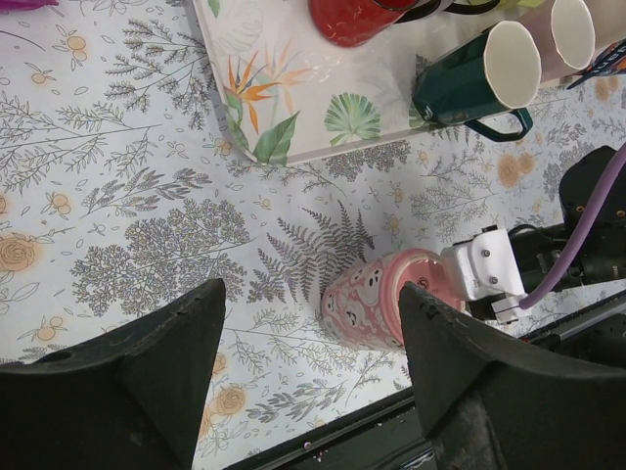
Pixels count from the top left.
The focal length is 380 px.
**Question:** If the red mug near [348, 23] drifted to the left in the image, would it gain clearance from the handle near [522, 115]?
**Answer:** yes

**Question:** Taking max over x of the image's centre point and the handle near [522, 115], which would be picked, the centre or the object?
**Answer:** the object

